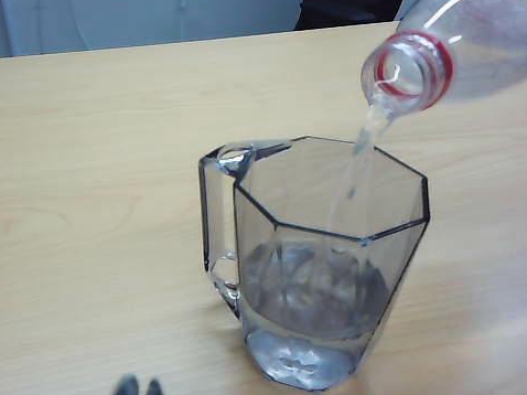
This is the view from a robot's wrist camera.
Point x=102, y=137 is 0.0cm above the work surface.
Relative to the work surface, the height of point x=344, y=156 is 9.8cm.
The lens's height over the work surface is 21.7cm.
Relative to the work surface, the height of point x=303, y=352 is 3.1cm.
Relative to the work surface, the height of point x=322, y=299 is 6.8cm.
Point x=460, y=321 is 0.0cm above the work surface.
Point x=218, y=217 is 5.7cm above the work surface.
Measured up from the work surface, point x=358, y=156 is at 10.0cm.
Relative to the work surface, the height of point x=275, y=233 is 9.8cm.
